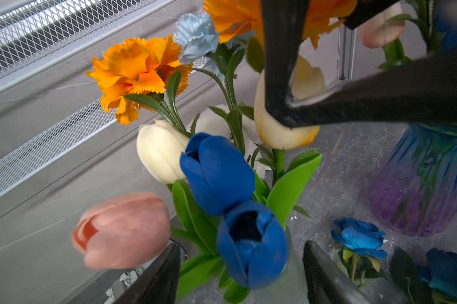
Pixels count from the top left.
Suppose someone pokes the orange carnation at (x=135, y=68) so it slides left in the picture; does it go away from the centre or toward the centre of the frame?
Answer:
away from the centre
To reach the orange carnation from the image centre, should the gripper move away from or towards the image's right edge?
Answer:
away from
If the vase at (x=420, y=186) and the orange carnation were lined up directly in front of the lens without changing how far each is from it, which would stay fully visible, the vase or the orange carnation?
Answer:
the orange carnation
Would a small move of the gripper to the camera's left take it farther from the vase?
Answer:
yes
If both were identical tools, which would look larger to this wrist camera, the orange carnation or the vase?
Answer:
the orange carnation
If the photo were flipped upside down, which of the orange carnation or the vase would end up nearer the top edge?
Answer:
the vase
